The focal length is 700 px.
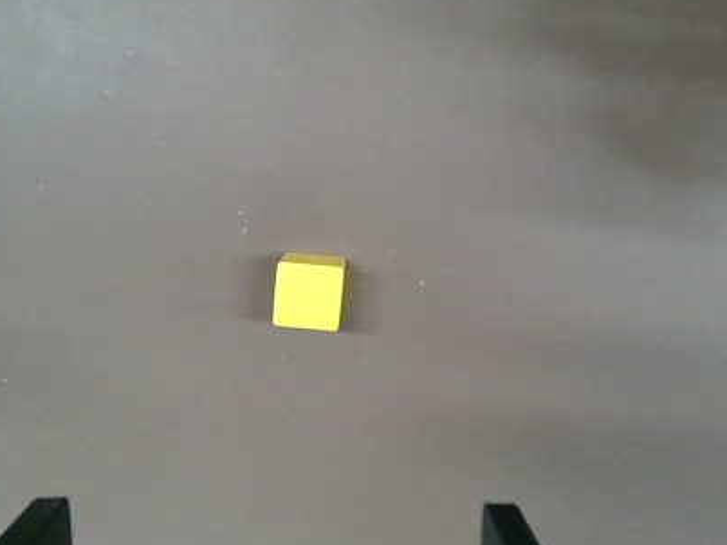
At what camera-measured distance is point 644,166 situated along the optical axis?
55.5cm

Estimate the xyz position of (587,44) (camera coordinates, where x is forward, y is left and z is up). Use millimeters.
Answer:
(538, -170, 174)

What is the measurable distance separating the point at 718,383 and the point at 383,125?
0.347 m

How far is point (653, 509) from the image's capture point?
60.7 centimetres

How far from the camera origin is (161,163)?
0.555 meters

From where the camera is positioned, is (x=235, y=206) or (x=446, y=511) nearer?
(x=235, y=206)

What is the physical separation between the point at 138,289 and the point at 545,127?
354 millimetres

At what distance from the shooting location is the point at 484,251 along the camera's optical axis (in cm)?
56.8

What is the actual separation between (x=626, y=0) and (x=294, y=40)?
0.253 metres

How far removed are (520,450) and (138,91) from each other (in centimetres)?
43.2

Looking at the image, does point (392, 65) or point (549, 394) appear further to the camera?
point (549, 394)

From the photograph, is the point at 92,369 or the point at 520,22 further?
the point at 92,369

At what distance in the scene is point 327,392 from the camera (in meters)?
0.590

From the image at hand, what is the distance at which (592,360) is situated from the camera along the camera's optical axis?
58.3 centimetres

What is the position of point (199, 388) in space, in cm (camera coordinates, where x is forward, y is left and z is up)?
(59.0, 14.0, -9.9)

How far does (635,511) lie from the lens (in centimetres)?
60.7

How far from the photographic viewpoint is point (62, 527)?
143 mm

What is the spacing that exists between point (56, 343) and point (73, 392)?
45 mm

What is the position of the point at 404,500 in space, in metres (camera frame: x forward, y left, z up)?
(0.607, -0.035, -0.197)

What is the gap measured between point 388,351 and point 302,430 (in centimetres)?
10.2

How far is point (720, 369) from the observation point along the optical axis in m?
0.584
